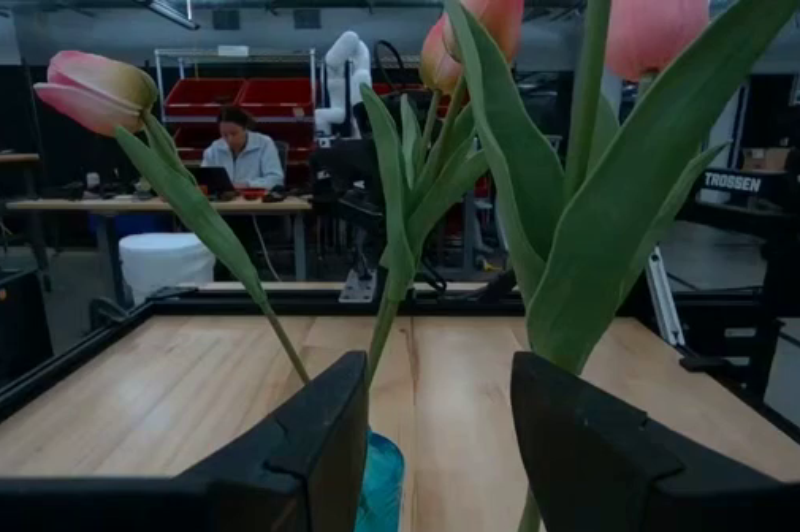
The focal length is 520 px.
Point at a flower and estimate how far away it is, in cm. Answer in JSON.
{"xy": [100, 89], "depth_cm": 22.9}
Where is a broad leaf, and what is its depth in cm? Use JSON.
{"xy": [607, 222], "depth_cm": 10.5}
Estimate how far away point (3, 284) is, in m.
2.10
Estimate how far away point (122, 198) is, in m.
2.88
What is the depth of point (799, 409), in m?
2.16
